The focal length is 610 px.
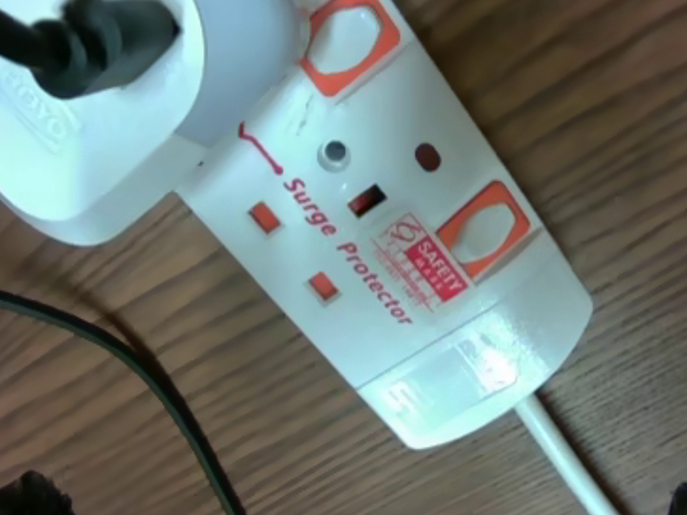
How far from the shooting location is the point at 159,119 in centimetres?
10.4

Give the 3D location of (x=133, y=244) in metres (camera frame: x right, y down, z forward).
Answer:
(-0.061, -0.004, 0.180)

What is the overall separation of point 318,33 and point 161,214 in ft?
0.243

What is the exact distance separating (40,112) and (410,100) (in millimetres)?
73

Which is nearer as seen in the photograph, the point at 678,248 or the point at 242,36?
the point at 242,36

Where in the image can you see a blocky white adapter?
(38,91)

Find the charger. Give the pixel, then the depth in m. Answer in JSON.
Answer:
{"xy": [178, 414], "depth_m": 0.200}

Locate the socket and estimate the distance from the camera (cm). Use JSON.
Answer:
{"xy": [359, 234], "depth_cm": 14.7}

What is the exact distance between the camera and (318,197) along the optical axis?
0.143m

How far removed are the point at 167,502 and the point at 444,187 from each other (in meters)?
0.157

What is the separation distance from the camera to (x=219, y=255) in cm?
18.0

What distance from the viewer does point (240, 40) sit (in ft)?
0.331

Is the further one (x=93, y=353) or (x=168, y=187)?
(x=93, y=353)

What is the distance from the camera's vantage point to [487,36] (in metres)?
0.151

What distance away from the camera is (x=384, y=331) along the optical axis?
15.7 cm

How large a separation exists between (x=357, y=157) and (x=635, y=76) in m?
0.075

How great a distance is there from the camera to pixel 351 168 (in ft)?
0.460

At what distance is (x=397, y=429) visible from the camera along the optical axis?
0.170m

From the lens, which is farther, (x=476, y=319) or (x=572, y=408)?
(x=572, y=408)

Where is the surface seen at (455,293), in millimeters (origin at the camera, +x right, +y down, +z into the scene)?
(28, 9, 151)
